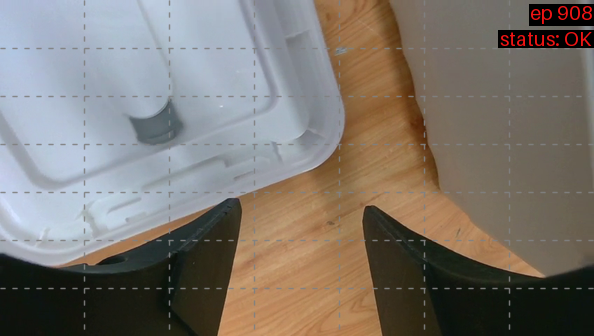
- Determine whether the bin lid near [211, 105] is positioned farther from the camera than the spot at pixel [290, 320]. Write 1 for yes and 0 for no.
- 0
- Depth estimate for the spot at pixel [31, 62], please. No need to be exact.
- 0.16 m.
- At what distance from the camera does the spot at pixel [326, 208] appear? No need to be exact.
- 0.22 m.
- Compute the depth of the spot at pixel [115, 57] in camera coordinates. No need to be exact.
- 0.17 m.
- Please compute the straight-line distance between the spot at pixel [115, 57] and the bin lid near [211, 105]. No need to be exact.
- 0.06 m.
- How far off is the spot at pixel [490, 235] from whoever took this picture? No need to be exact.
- 0.18 m.
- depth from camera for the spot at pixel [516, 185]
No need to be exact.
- 0.13 m.
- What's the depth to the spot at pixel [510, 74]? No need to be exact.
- 0.11 m.
